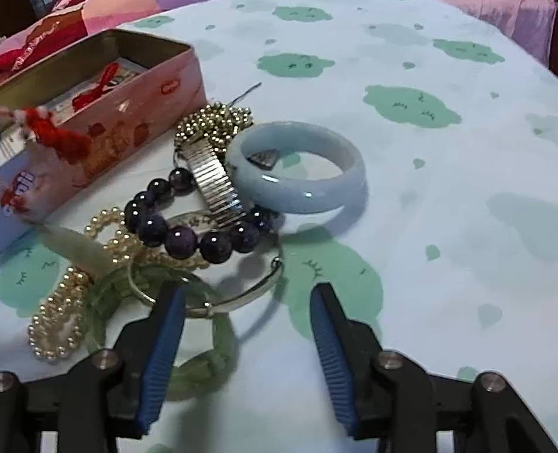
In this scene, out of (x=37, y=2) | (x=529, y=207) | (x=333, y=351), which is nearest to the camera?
(x=333, y=351)

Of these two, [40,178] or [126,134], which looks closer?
[40,178]

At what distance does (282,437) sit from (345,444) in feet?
0.07

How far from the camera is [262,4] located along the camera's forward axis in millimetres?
378

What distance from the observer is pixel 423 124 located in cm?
21.7

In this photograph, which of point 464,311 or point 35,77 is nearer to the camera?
point 464,311

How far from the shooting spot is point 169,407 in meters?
0.12

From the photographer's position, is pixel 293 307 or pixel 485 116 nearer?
pixel 293 307

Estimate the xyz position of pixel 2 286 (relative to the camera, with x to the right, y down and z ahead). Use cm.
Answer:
(-15.4, 3.8, 15.6)

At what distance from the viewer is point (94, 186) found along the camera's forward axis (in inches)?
8.17

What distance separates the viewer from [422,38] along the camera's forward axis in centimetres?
29.1

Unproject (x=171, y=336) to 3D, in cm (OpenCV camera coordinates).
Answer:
(-3.1, 3.3, 9.8)

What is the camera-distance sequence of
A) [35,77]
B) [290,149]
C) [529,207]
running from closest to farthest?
[529,207] → [290,149] → [35,77]

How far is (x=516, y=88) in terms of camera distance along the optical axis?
23.2 cm

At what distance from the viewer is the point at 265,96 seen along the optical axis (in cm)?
25.4

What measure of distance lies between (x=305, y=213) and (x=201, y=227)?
0.173 ft

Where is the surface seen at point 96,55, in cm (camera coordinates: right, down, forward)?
(-18.0, -17.0, 29.6)

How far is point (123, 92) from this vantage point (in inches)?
7.73

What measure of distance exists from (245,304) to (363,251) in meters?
0.06

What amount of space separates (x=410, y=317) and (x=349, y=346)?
2.58 inches

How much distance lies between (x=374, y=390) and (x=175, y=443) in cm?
8.3

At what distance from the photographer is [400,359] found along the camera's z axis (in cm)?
8.1

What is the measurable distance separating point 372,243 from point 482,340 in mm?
69
